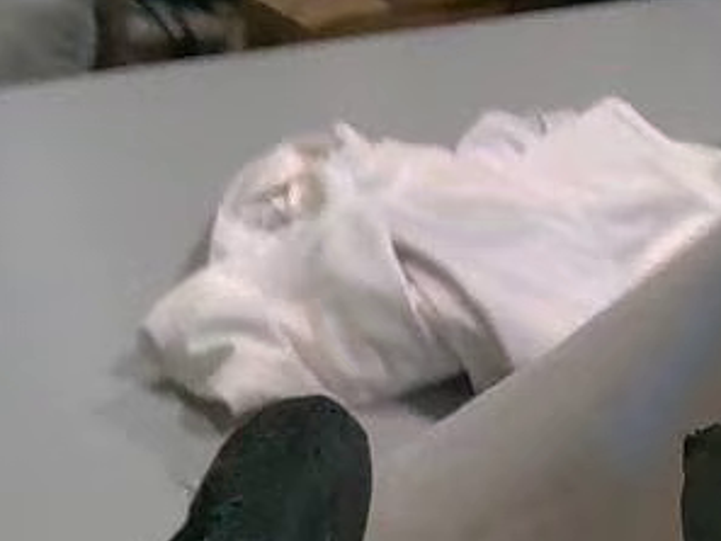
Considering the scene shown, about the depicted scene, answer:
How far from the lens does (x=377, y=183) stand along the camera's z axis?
47.0cm

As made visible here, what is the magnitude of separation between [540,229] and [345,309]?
118mm

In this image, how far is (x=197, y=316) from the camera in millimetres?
371

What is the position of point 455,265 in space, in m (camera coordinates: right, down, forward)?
(0.034, -0.001, 0.352)

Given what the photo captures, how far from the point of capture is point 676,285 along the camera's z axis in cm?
12.1

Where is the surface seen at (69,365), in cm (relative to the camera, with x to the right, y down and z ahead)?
(-11.5, 3.8, 39.5)

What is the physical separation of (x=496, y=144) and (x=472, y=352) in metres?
0.223

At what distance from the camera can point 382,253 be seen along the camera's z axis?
37.2 cm

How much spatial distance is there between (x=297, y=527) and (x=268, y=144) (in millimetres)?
550

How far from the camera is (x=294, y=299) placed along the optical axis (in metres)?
0.376

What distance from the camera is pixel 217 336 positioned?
0.365 metres

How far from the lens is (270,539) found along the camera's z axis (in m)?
0.071

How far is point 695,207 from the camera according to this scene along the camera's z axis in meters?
0.487

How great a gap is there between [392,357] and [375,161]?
6.89 inches

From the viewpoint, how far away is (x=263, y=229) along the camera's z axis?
0.437 m

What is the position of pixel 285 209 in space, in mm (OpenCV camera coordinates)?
(-33, -26, 450)
